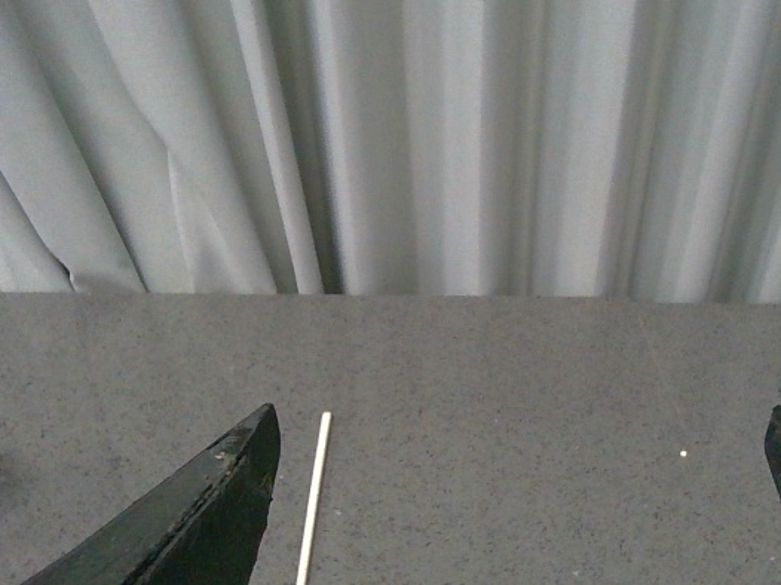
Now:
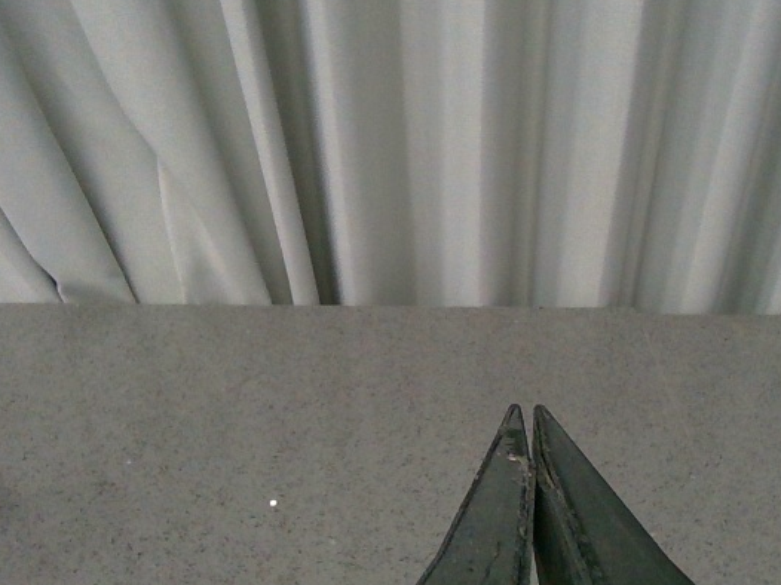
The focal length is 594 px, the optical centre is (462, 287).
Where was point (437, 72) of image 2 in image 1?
[438, 67]
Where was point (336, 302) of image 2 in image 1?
[340, 291]
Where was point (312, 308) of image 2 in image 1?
[317, 296]
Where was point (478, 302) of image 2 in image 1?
[478, 291]
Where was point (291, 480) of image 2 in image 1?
[298, 456]
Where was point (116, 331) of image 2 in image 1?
[127, 319]
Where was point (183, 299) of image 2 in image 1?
[191, 288]
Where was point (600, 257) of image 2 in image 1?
[596, 247]
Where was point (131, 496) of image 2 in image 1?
[145, 471]
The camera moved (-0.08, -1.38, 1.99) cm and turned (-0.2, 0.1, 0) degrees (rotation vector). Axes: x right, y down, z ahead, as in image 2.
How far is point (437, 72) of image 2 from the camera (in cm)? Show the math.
In image 1: (438, 67)
Lens distortion: small
With the camera's turn undone = (438, 67) rotated by (0.2, -0.1, 0) degrees = (437, 65)
Parallax in y = 65 - 72 = -7 px, too small to triangulate
Depth by eye ≈ 56.2 cm
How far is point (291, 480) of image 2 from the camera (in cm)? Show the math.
In image 1: (298, 456)
Lens distortion: small
With the camera's turn undone = (298, 456) rotated by (0.2, -0.1, 0) degrees = (297, 454)
Parallax in y = 454 - 480 = -26 px
Pixels from centre = 454 - 287 = 167 px
Depth = (focal length * move down - pixels from centre * move ahead) / parallax = (594 * (-1.38) - 167 * 1.99) / (-26) = (-819.72 - 332.33) / (-26) = -1152.05 / (-26) = 44.3 cm
